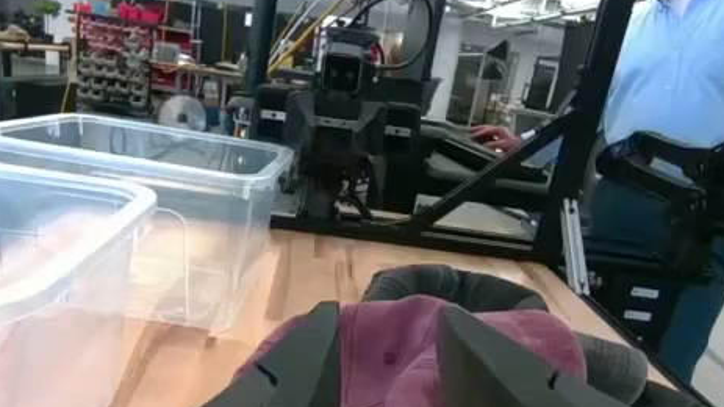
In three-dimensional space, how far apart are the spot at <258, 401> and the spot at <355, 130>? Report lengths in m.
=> Somewhere around 0.502 metres.
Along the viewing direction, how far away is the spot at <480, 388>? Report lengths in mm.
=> 79 millimetres from the camera.
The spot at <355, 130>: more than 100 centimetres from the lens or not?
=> No.
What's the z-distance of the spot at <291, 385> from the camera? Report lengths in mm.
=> Around 67 millimetres.
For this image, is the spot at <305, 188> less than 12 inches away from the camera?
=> No.
